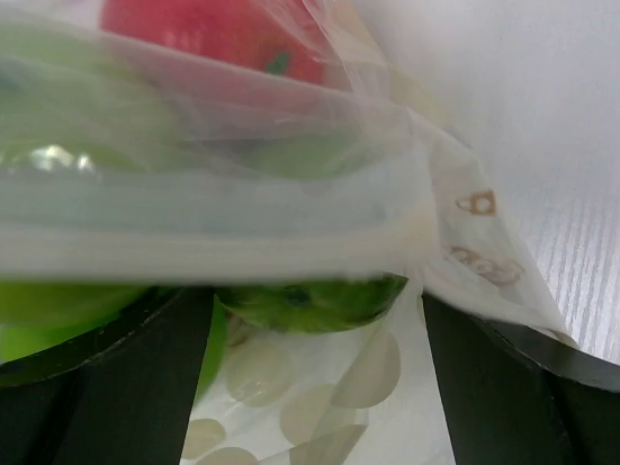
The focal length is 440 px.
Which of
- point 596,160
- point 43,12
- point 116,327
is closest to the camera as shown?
point 116,327

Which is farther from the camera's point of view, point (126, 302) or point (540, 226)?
point (540, 226)

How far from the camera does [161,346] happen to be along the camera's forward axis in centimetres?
10.4

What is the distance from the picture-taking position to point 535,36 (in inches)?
6.84

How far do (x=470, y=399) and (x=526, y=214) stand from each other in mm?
101

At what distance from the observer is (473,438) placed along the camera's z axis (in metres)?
0.102

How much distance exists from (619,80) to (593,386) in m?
0.155

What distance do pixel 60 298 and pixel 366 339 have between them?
0.385 ft

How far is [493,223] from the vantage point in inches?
7.06

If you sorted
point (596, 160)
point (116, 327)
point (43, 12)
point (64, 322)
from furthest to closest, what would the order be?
1. point (43, 12)
2. point (596, 160)
3. point (64, 322)
4. point (116, 327)

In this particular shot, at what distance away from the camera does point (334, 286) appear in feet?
0.422

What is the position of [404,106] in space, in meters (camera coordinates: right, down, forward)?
(0.041, -0.054, 0.187)

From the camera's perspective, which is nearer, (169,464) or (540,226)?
(169,464)

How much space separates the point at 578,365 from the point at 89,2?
270 millimetres

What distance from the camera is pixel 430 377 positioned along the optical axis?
0.613ft

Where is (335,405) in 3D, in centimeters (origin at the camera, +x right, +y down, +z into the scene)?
(1.1, 7.5, 19.0)

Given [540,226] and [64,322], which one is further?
[540,226]

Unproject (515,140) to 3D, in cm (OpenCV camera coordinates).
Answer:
(8.5, -3.8, 17.7)

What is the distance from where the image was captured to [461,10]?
0.181 m

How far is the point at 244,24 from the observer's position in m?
0.177

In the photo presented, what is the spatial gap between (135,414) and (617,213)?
180 millimetres

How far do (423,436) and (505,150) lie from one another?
12.7 centimetres

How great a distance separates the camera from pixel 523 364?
78 millimetres
